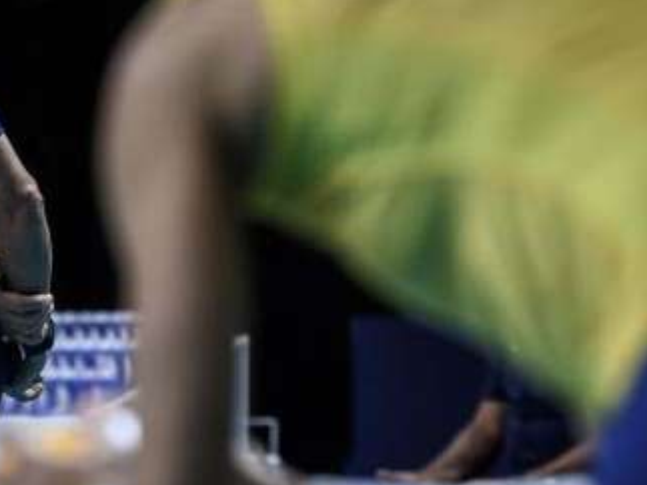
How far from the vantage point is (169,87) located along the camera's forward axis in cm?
283

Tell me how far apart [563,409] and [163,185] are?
22.8 ft

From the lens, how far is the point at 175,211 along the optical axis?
9.24 ft

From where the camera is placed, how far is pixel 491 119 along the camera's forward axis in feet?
9.16

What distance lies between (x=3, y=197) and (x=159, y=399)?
4.25 meters

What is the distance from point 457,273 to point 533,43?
0.71 feet

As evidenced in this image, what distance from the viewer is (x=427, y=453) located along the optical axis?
40.1ft

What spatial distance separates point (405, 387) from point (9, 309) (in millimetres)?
5192

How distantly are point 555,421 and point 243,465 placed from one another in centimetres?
671

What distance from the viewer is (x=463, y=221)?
113 inches

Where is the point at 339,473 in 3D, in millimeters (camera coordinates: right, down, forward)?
(48, 693, 13150)

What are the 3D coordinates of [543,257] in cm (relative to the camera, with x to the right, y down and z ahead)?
(14, 1, 282)

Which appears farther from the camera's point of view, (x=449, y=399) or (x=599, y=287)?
(x=449, y=399)

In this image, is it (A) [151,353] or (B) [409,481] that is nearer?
(A) [151,353]

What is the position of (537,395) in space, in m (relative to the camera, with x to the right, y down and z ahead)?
(0.48, 0.34, 9.85)

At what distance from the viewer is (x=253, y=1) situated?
9.37 ft

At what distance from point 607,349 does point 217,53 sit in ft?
1.04

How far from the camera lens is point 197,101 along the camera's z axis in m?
2.82

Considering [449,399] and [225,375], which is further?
[449,399]

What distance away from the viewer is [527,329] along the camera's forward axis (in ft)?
9.64

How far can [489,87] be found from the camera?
2789 millimetres
